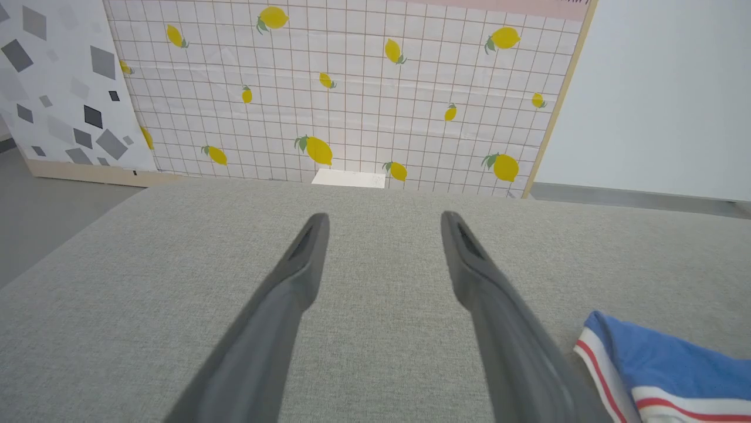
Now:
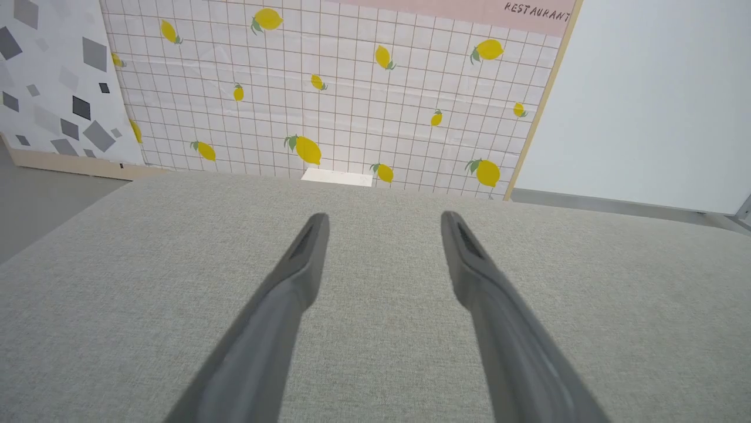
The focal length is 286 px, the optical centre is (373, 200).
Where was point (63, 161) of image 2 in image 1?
[78, 170]
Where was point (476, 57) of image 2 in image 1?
[491, 47]
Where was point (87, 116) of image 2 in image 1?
[99, 125]
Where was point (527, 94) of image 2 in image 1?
[546, 84]
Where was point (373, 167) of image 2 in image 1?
[386, 165]
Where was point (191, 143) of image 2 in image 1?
[202, 148]
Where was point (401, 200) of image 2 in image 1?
[419, 203]
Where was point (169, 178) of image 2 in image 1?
[177, 188]
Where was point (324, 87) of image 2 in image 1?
[333, 85]
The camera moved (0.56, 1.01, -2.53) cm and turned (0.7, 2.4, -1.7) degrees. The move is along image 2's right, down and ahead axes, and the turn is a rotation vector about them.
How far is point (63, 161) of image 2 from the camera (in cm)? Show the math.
Match in image 1: (78, 170)
Lens distortion: too large to triangulate
Depth by eye ≈ 98.4 cm
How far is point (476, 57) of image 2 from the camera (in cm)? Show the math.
Match in image 1: (491, 47)
Lens distortion: small
Corrected for the turn = (491, 47) rotated by (-0.7, -2.4, 1.7) degrees = (481, 57)
Shift in x = 481 − 476 = 5 px, too small to triangulate
Depth by eye ≈ 76.9 cm
